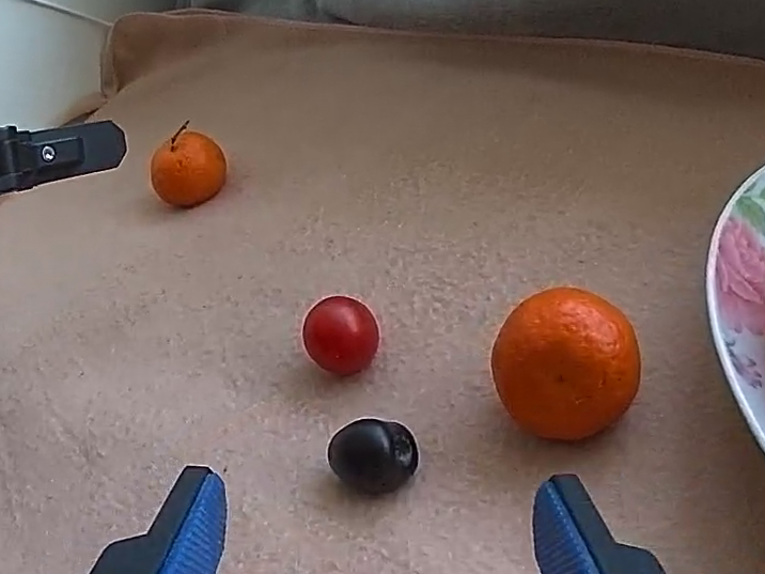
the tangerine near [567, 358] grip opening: 4 centimeters
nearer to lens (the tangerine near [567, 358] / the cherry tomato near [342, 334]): the tangerine
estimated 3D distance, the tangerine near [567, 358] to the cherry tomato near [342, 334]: 7 centimeters
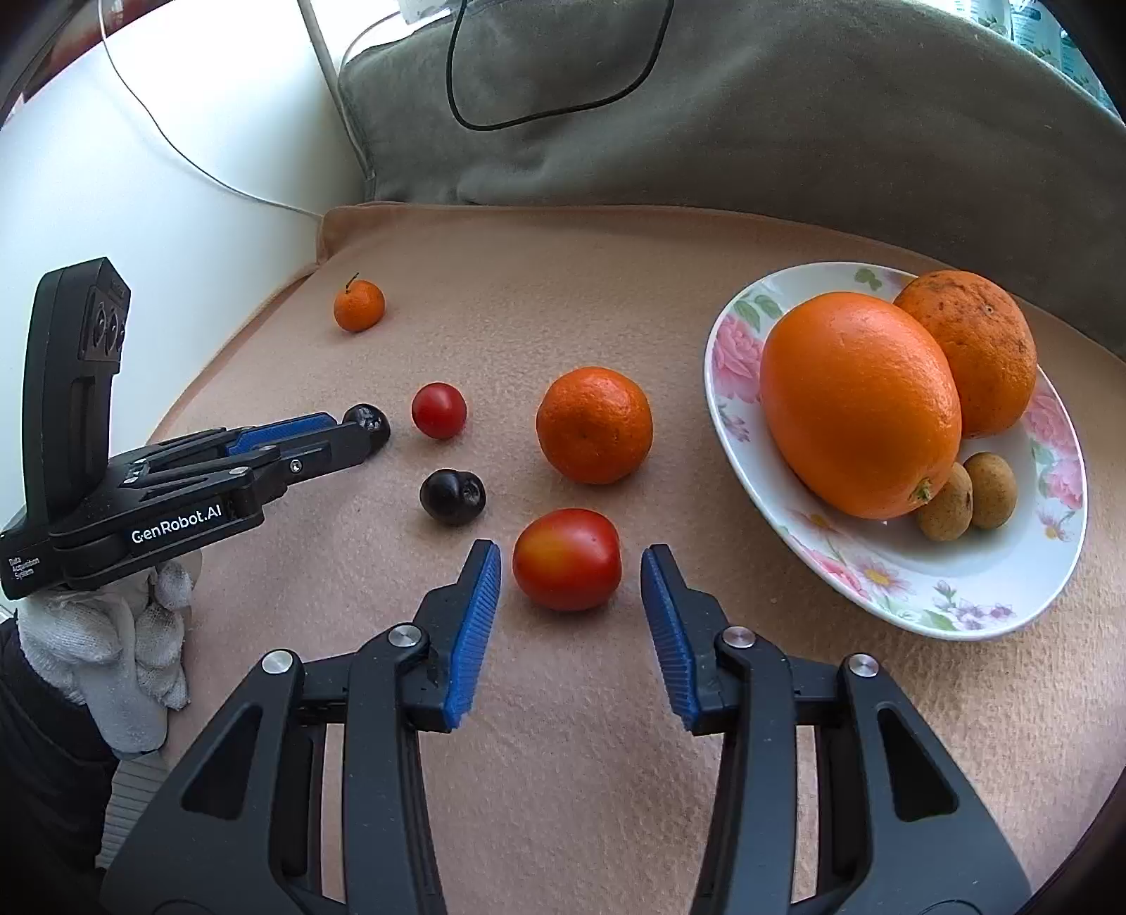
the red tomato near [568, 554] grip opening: 3 centimeters
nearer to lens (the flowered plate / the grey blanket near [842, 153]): the flowered plate
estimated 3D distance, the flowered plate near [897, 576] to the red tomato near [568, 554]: 10 centimeters
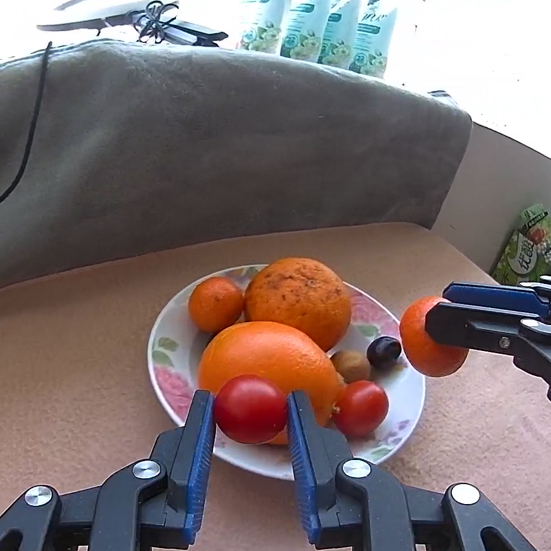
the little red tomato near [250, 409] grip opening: 2 centimeters
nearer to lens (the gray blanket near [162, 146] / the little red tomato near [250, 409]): the little red tomato
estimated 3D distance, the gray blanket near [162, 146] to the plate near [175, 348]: 14 centimeters
